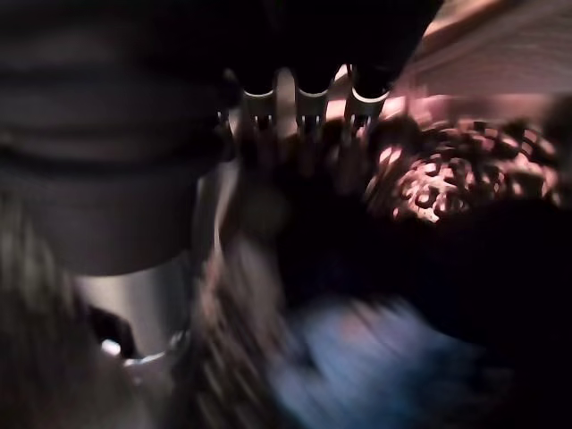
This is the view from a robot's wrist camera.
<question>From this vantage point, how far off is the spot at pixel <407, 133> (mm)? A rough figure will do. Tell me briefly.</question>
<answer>It's about 186 mm away.</answer>
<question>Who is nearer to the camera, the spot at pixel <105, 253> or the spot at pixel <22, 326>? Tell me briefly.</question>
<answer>The spot at pixel <105, 253> is closer to the camera.</answer>
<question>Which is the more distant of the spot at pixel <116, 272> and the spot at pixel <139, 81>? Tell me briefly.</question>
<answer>The spot at pixel <116, 272> is farther.</answer>
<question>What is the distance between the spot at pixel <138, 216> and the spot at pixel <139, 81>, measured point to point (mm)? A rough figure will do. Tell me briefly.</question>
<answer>Roughly 34 mm in a straight line.</answer>
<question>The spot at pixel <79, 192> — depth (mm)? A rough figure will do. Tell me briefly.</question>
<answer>The spot at pixel <79, 192> sits about 63 mm away.</answer>
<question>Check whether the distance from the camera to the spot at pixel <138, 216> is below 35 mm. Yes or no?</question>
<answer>no</answer>
